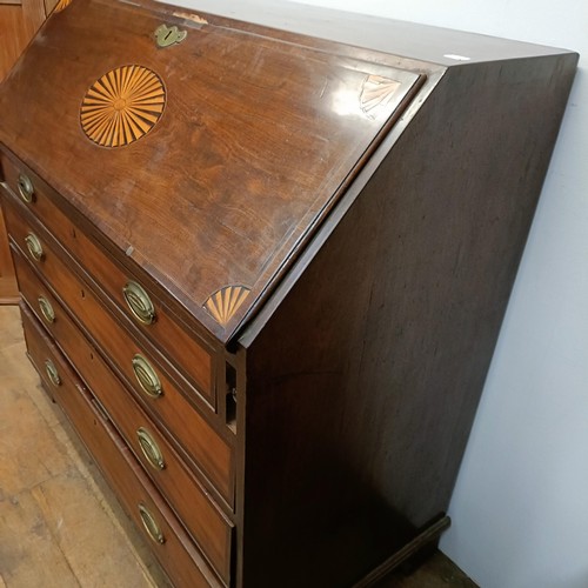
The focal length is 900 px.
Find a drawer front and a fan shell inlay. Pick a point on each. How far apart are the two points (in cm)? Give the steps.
Drawer front: pixel (137, 428), depth ~ 168.9 cm
Fan shell inlay: pixel (122, 106), depth ~ 158.8 cm
Gap across the image ~ 58.3 cm
Depth gap = 168.9 - 158.8 = 10.1 cm
Total distance = sqrt(gap across the image**2 + depth gap**2) = sqrt(58.3**2 + 10.1**2) = 59.2 cm
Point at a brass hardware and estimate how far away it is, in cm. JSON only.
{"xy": [147, 376], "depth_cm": 152.2}
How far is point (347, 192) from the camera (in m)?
1.236
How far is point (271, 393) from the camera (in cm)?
129.6
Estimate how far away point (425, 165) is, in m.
1.281
